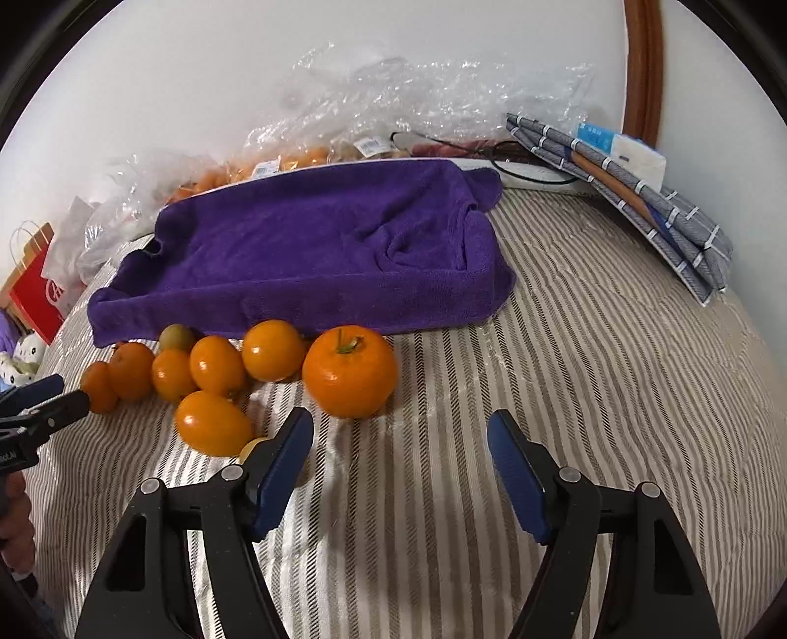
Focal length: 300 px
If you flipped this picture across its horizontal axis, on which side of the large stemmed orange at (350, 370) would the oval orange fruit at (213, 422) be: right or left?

left

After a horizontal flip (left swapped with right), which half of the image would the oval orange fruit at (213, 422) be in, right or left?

right

